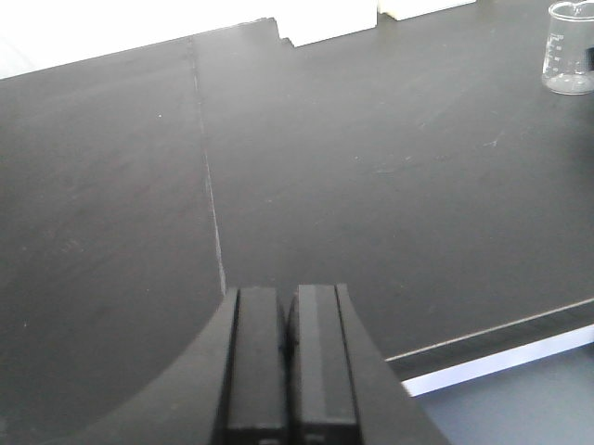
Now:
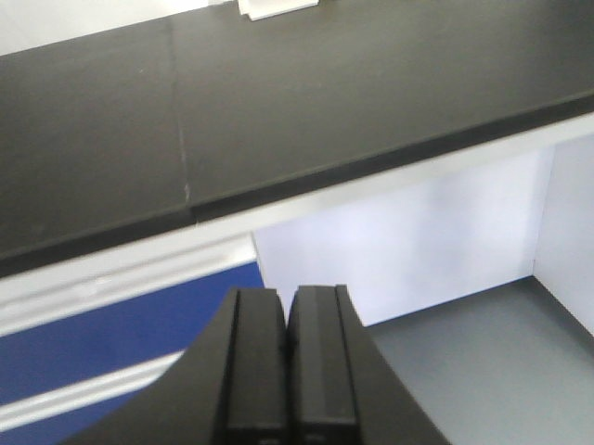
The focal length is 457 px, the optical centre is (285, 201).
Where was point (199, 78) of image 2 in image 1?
[235, 133]
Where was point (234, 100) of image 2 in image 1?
[287, 176]
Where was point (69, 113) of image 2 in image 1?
[65, 181]
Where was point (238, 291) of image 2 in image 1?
on the gripper
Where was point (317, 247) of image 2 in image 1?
hidden
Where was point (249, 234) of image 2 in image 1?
hidden
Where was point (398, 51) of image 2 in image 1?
[511, 107]
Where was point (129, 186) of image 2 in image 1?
[143, 340]
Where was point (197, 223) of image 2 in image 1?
hidden
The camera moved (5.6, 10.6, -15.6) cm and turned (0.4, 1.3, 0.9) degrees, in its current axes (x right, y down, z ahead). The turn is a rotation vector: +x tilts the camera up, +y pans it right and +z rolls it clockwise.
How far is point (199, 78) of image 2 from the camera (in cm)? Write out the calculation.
Same point in image 1: (235, 133)
Lens distortion: small
Without the rotation = (235, 133) rotated by (-0.4, -1.3, -0.9) degrees = (223, 137)
Shift in y = 137 - 78 = 59 px
Pixels from centre = 137 - 201 = -64 px
Depth = (focal length * move down - pixels from centre * move ahead) / shift = (457 * 10.6 - (-64) * (-15.6)) / 59 = (4844.2 - 998.4) / 59 = 3845.8 / 59 = 65.2 cm
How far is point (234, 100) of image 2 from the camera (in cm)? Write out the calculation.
Same point in image 1: (287, 176)
Lens distortion: small
Without the rotation = (287, 176) rotated by (-0.4, -1.3, -0.9) degrees = (276, 179)
Shift in y = 179 - 100 = 79 px
Pixels from centre = 179 - 201 = -22 px
Depth = (focal length * move down - pixels from centre * move ahead) / shift = (457 * 10.6 - (-22) * (-15.6)) / 79 = (4844.2 - 343.2) / 79 = 4501 / 79 = 57.0 cm
